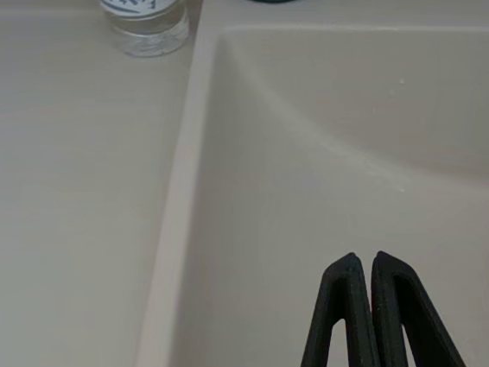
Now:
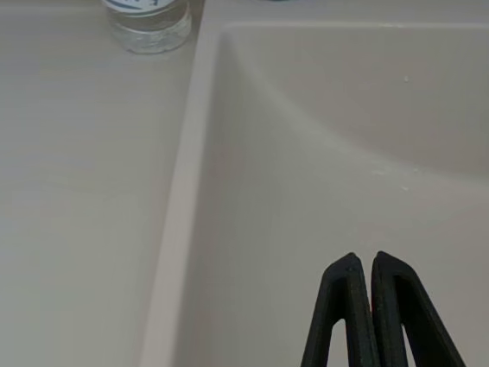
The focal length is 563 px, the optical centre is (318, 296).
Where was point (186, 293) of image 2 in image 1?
[183, 293]
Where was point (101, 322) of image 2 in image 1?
[99, 323]
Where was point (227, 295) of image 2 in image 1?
[225, 296]
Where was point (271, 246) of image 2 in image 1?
[269, 247]
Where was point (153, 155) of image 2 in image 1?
[151, 158]
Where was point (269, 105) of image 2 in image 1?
[267, 108]
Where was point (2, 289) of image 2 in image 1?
[1, 291]
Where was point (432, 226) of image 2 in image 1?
[428, 228]
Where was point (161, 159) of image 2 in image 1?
[159, 161]
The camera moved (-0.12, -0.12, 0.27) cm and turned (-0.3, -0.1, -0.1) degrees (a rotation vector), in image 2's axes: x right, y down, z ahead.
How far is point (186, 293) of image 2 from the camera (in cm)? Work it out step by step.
In image 1: (183, 293)
Lens distortion: small
With the camera's turn undone = (183, 293) rotated by (0.3, 0.1, 0.1) degrees = (184, 290)
Parallax in y = 290 - 293 = -3 px, too small to triangulate
Estimated depth: about 26.7 cm
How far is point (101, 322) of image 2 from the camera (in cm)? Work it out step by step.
In image 1: (99, 323)
Lens distortion: small
With the camera's turn undone = (99, 323) rotated by (0.3, 0.1, 0.1) degrees = (100, 320)
Parallax in y = 320 - 322 = -2 px, too small to triangulate
Estimated depth: about 35.4 cm
